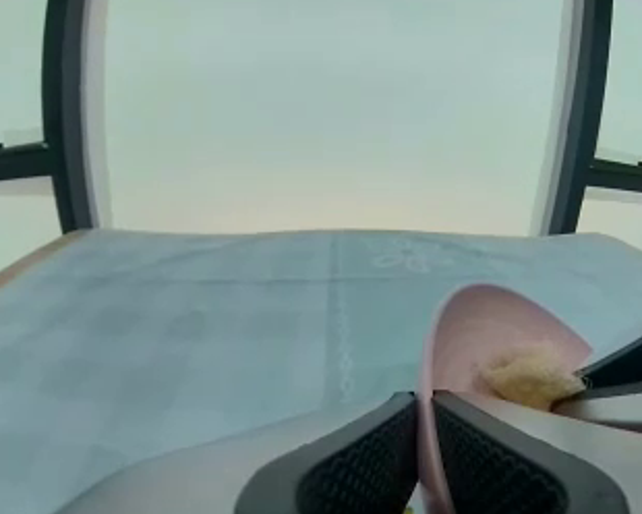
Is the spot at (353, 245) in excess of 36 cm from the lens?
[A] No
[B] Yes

B

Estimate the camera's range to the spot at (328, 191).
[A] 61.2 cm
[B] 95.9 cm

B

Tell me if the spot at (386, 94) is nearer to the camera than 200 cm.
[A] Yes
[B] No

A

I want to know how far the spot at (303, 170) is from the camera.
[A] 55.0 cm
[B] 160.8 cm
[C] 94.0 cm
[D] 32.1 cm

C

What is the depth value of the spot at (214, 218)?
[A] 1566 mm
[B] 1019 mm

B

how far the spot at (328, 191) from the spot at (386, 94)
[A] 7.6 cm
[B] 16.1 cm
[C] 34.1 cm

C

